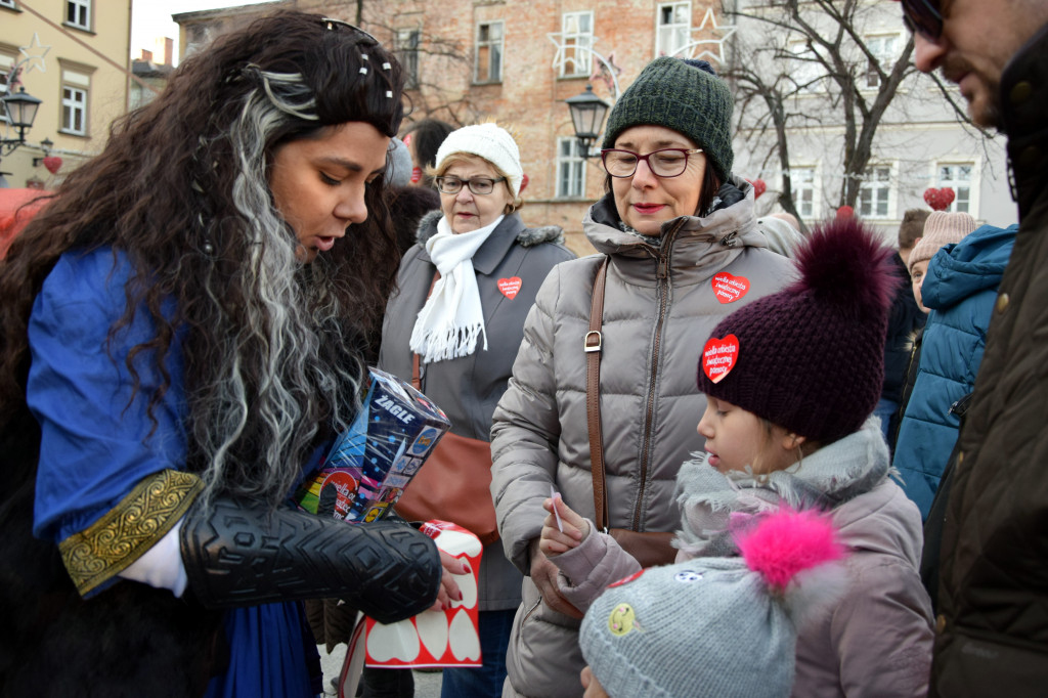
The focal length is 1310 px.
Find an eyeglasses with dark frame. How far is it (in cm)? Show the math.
Location: (653, 160)
Opposite edges: (601, 163), (701, 150)
Size in the image = √((701 - 601)² + (163 - 150)²) = 101 px
Real size ≈ 15.9 cm
Depth = focal length · real size / size in the image = 1310 · 15.9 / 101 = 206.2 cm
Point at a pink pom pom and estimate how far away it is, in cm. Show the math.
Location: (788, 543)
Opposite edges: (741, 552), (836, 536)
Size in the image = √((836 - 741)² + (552 - 536)²) = 96 px
Real size ≈ 10.1 cm
Depth = focal length · real size / size in the image = 1310 · 10.1 / 96 = 137.8 cm
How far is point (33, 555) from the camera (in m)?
1.498
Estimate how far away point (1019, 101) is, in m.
1.243
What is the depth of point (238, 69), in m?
1.617
